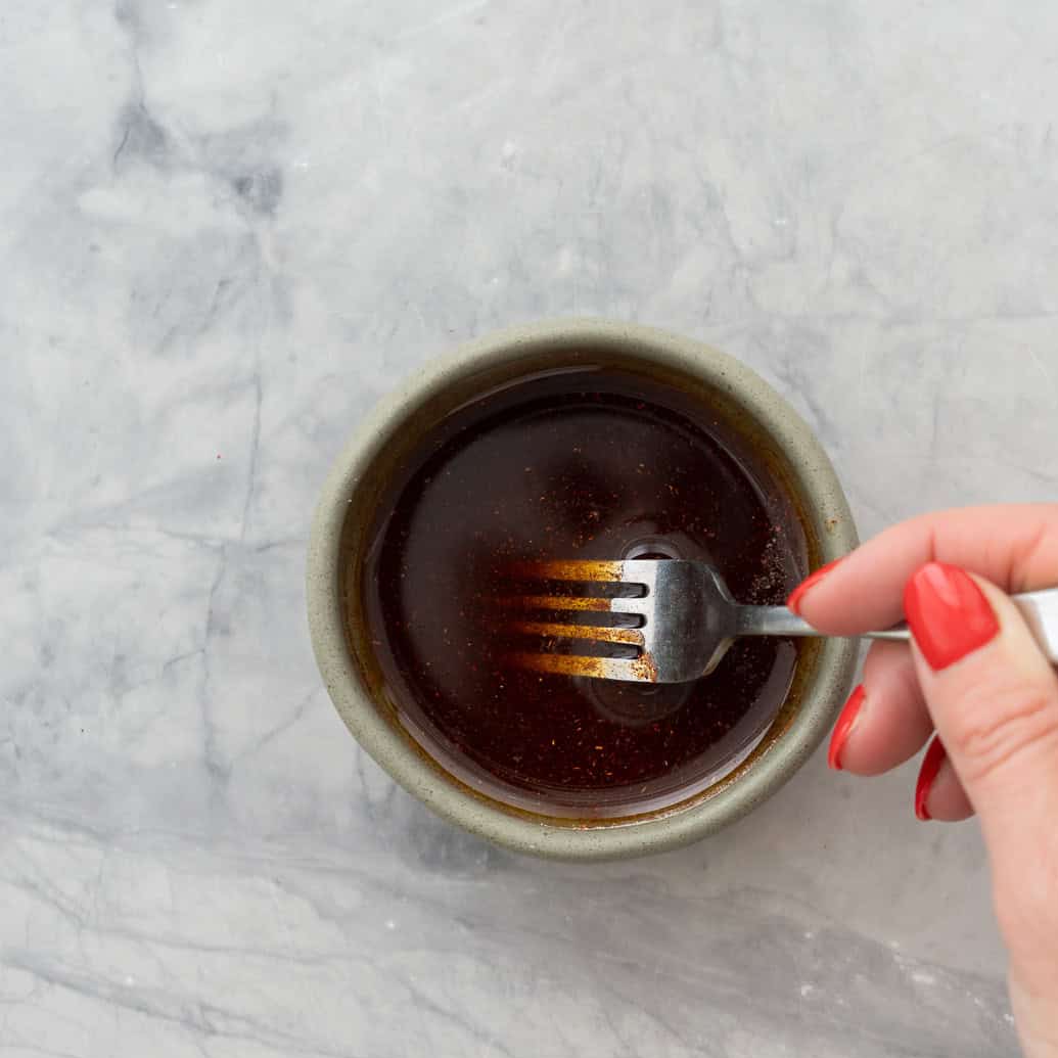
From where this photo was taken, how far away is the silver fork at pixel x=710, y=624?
38.8 centimeters or so.

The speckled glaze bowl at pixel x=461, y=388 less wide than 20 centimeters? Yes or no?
yes

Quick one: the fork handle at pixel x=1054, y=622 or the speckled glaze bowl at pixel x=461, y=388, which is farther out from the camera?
Looks like the speckled glaze bowl.

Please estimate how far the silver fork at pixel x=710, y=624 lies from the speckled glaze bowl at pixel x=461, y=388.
Approximately 7.3 centimeters.

